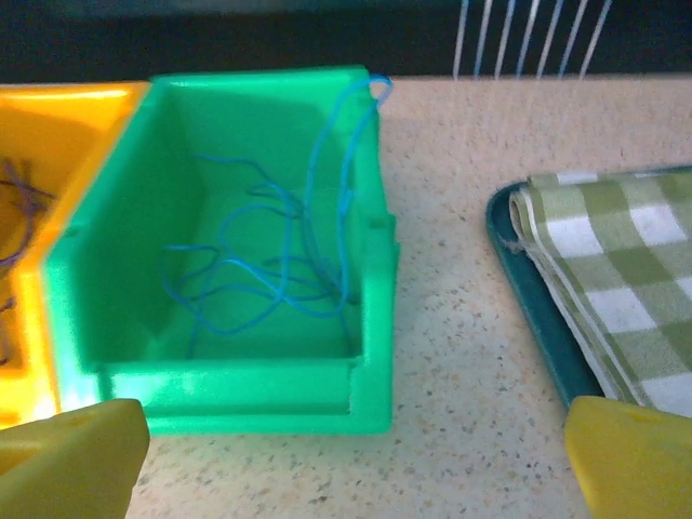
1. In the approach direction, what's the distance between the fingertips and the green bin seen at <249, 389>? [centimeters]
Along the tool axis, the green bin seen at <249, 389> sits beyond the tool tip by 5 centimeters.
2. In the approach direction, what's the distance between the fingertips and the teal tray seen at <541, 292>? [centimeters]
Along the tool axis, the teal tray seen at <541, 292> sits beyond the tool tip by 12 centimeters.
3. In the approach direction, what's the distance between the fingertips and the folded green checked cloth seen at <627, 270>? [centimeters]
Along the tool axis, the folded green checked cloth seen at <627, 270> sits beyond the tool tip by 13 centimeters.
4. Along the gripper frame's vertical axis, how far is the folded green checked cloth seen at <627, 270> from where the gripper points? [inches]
The gripper's vertical error to the folded green checked cloth seen at <627, 270>, expressed in its own frame, is 1 inch down.
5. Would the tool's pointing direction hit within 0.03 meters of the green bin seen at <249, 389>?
no
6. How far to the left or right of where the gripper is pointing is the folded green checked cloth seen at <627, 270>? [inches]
To be in line with the folded green checked cloth seen at <627, 270>, the fingertips should slide 6 inches right.
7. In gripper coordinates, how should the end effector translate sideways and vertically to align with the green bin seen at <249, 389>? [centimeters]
To center the green bin seen at <249, 389> on the tool axis, the gripper moves 4 centimeters left and 4 centimeters down.
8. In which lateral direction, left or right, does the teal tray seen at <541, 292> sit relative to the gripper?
Relative to the gripper, the teal tray seen at <541, 292> is on the right.
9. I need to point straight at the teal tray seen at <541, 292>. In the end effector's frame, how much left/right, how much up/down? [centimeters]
The sideways and vertical offset from the gripper's axis to the teal tray seen at <541, 292> is 10 centimeters right and 4 centimeters down.
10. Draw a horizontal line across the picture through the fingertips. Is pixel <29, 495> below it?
Yes.
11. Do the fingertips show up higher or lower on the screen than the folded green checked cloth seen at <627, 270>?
In the picture, the fingertips appear lower than the folded green checked cloth seen at <627, 270>.
